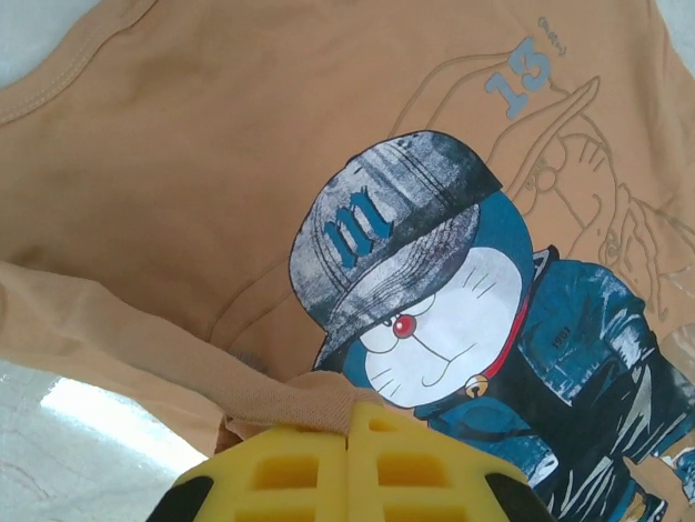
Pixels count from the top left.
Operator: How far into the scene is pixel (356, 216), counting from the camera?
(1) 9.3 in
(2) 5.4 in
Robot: 1
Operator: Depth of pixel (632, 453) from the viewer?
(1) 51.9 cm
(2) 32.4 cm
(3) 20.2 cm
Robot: 2
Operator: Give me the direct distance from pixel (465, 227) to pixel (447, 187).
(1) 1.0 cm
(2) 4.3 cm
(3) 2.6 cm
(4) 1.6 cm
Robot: 3
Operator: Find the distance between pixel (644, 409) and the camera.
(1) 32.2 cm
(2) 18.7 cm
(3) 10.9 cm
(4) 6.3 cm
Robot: 1
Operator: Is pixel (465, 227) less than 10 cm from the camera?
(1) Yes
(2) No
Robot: 2
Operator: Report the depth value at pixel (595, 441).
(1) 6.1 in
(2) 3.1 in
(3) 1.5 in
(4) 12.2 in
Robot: 4
